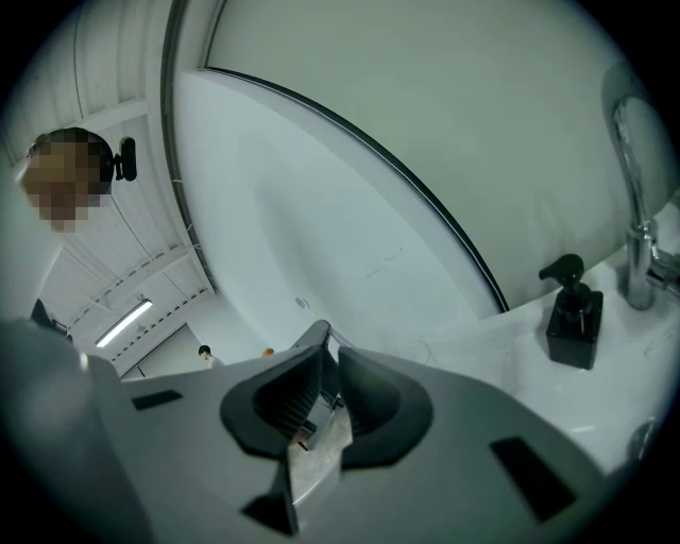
In the real scene, the spot at pixel (194, 269) and the spot at pixel (431, 301) are separated by 139.3 in, point to point.
From the viewpoint of this photo, the spot at pixel (474, 274) is 12.2 in away.
The 3D distance between the spot at pixel (400, 222) and the spot at pixel (387, 221) comes to 0.9 in.
